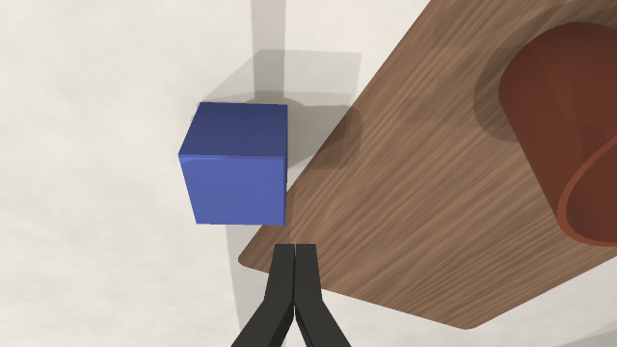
Prompt: The point at 23,148 and the point at 480,24: which of them is farther from the lens?
Response: point at 23,148

Prompt: Give the depth of the point at 295,78 relative to the camera. Measure in centimetres. A rough figure will do. Digits only.
Response: 17

Prompt: Depth to the cube seen at 237,163, please. Measure in centimetres. A rough figure will do. Digits only.
Response: 15

Prompt: Okay, how far behind the cup seen at 569,124 does the point at 271,223 sit, in centimetres? A rough figure will do. Digits only.
Response: 6

Prompt: Which sits in front relative to the camera, the point at 392,18 or the point at 408,110?
Response: point at 392,18

Prompt: How far does the camera sit from the point at 520,71, in centimetres? A rough figure will do. Digits only.
Response: 16

Prompt: Now find how far the cup seen at 569,124 is from the point at 520,71. Measure in centimetres. A rough figure will do. Digits only.
Response: 5

